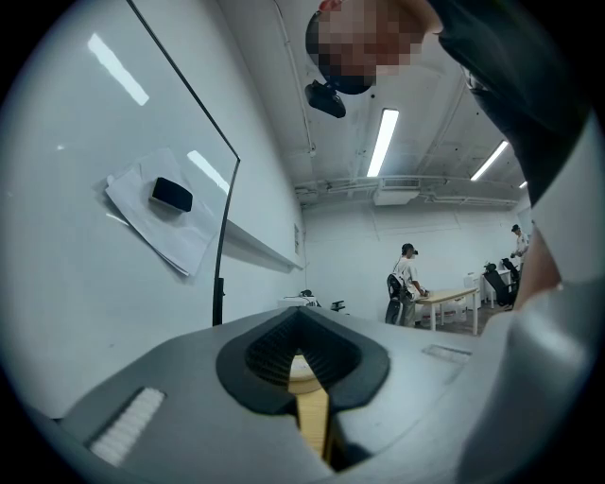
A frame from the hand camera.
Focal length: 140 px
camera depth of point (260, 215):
47.7 in
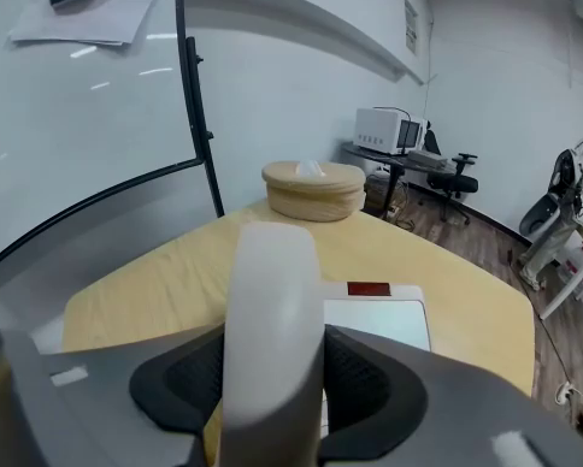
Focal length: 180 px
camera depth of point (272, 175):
13.2 in
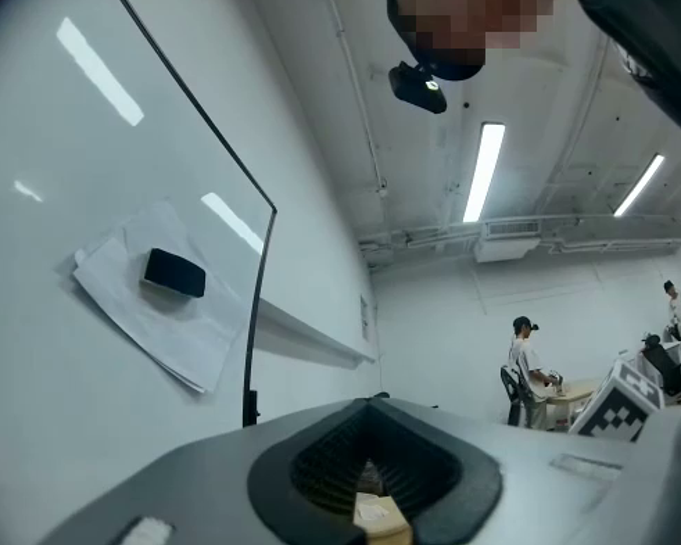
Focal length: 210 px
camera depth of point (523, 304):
100.3 in
